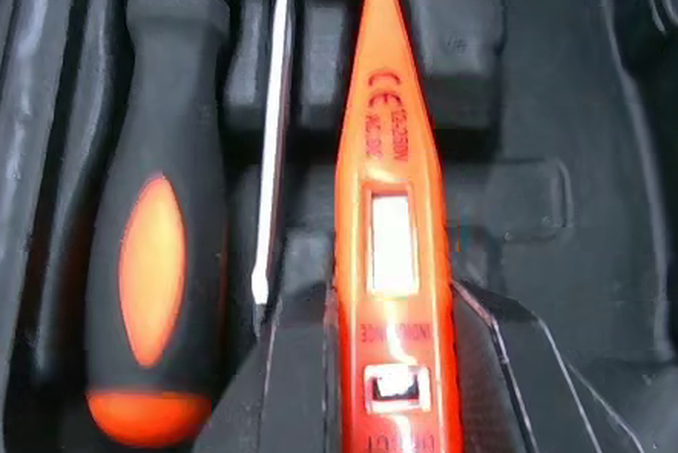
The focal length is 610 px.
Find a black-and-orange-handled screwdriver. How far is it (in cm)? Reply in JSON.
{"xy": [155, 277], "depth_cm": 10.9}
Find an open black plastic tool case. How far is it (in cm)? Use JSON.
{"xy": [664, 217], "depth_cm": 12.9}
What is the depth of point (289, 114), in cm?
12.9
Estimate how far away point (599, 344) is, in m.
0.122
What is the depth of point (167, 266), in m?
0.110
